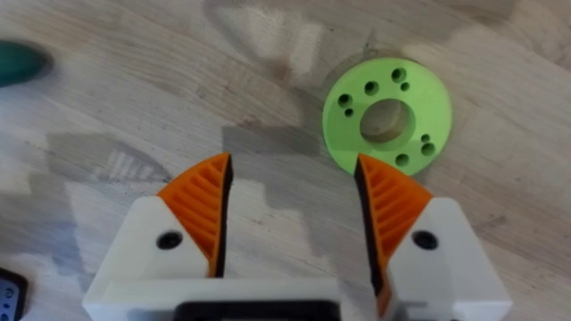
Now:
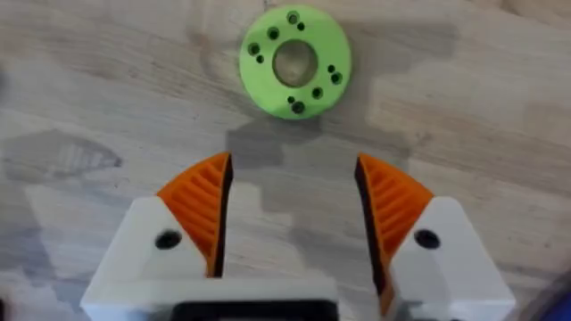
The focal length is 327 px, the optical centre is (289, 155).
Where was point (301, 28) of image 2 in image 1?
[404, 88]
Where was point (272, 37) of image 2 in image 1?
[368, 90]
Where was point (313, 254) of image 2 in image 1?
[346, 302]
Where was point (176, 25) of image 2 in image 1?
[260, 51]
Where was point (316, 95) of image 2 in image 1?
[399, 161]
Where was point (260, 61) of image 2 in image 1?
[348, 114]
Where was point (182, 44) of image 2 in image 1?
[263, 72]
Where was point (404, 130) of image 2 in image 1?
[478, 208]
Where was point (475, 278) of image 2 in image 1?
on the gripper
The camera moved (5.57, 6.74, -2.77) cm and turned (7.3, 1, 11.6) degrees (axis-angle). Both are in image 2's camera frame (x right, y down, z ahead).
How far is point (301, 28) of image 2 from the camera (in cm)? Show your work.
Match in image 1: (404, 88)
Lens distortion: small
Corrected for the turn = (404, 88) rotated by (-7.3, -1, -11.6) degrees = (384, 110)
Shift in x = 384 - 301 = 83 px
Pixels from centre = 384 - 289 = 95 px
Depth = (focal length * move right - pixels from centre * move ahead) / shift = (327 * 5.57 - 95 * (-2.77)) / 83 = (1821.39 - (-263.15)) / 83 = 2084.54 / 83 = 25.1 cm
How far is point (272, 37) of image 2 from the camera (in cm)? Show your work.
Match in image 1: (368, 90)
Lens distortion: small
Corrected for the turn = (368, 90) rotated by (-7.3, -1, -11.6) degrees = (350, 119)
Shift in y = 119 - 37 = 82 px
Pixels from centre = 119 - 155 = -36 px
Depth = (focal length * move down - pixels from centre * move ahead) / shift = (327 * 6.74 - (-36) * (-2.77)) / 82 = (2203.98 - 99.72) / 82 = 2104.26 / 82 = 25.7 cm
